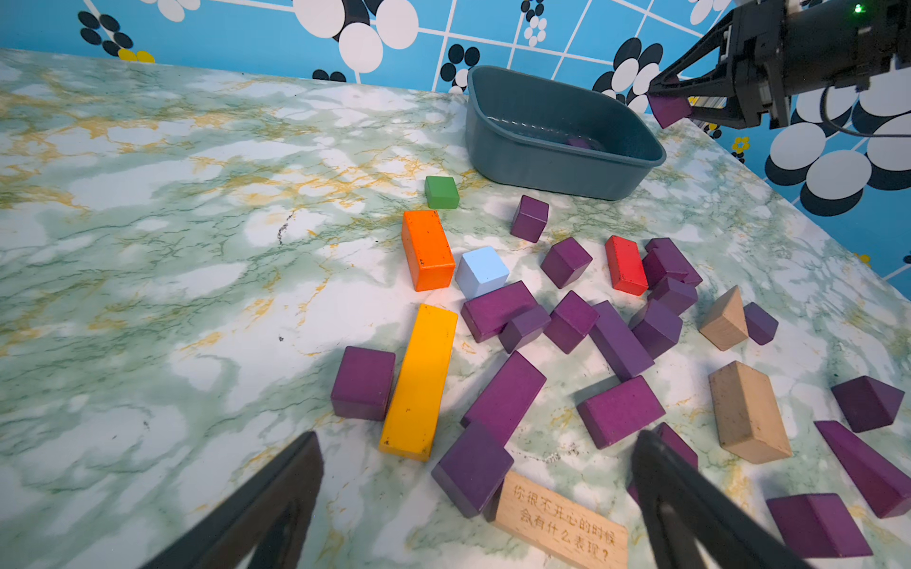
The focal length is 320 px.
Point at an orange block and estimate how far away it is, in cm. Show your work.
Location: (432, 263)
Opposite edges: (418, 210), (438, 288)
Size in the image = √((438 − 418)² + (288 − 210)²) = 81 px
Actual size ≈ 6.5 cm
Distance from the camera = focal length × actual size ÷ size in the image = 320 × 6.5 ÷ 81 = 25.7 cm
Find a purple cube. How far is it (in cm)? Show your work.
Location: (362, 390)
Opposite edges: (335, 379), (391, 388)
Size in the image = √((391 − 335)² + (388 − 379)²) = 57 px
Actual size ≈ 3.1 cm
Distance from the camera = focal length × actual size ÷ size in the image = 320 × 3.1 ÷ 57 = 17.4 cm
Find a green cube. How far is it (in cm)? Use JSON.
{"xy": [441, 190], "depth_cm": 32.2}
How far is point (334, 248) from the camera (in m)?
0.26
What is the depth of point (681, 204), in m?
0.46
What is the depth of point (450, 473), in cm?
16.7
